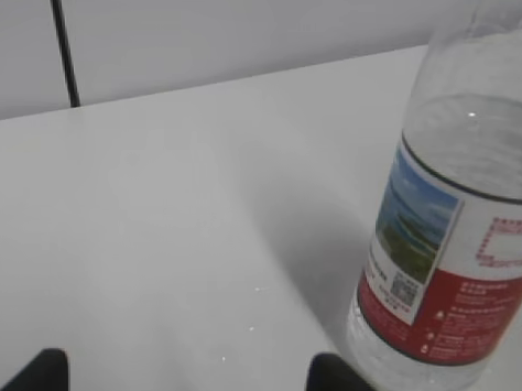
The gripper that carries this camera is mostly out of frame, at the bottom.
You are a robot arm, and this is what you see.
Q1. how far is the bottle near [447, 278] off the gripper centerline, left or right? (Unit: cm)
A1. 9.1 centimeters right

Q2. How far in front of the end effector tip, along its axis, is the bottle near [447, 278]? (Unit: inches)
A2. 2.9 inches

